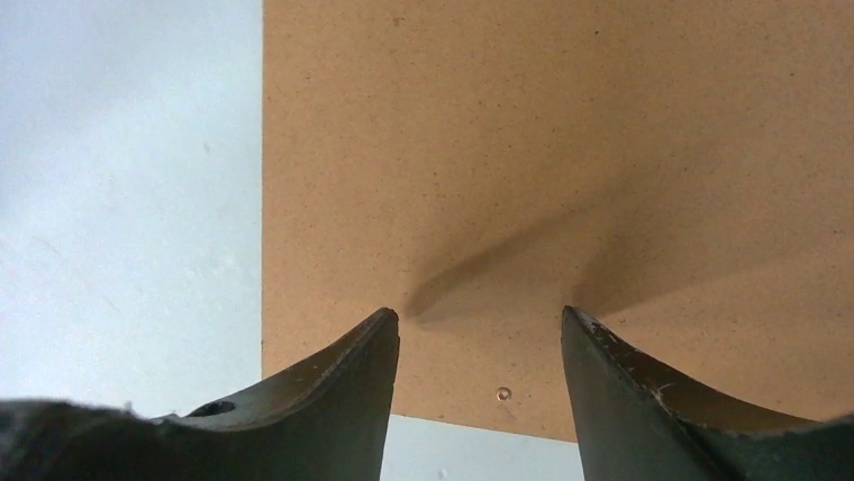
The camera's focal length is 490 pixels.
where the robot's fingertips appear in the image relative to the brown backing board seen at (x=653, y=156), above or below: below
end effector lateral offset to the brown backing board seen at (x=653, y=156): 4.8 centimeters right
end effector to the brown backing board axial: 2.6 centimeters
